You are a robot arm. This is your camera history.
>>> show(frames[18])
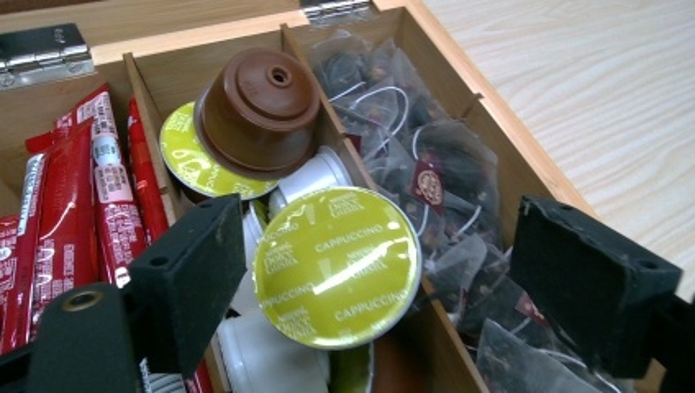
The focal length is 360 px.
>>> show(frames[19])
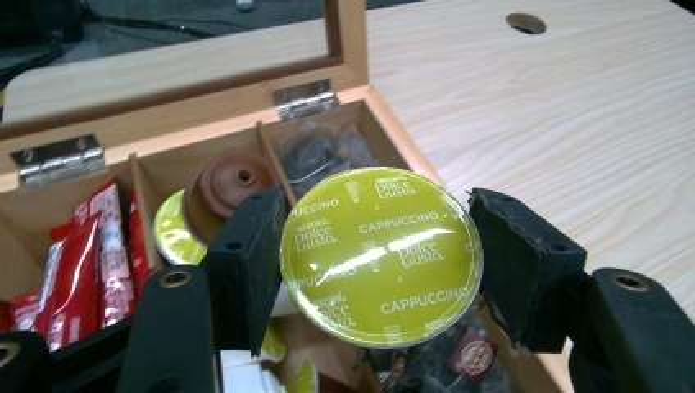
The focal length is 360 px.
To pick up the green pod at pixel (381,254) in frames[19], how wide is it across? I'd say 2.0 inches.
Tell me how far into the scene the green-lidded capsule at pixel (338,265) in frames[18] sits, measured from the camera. Depth: 4.3 inches.
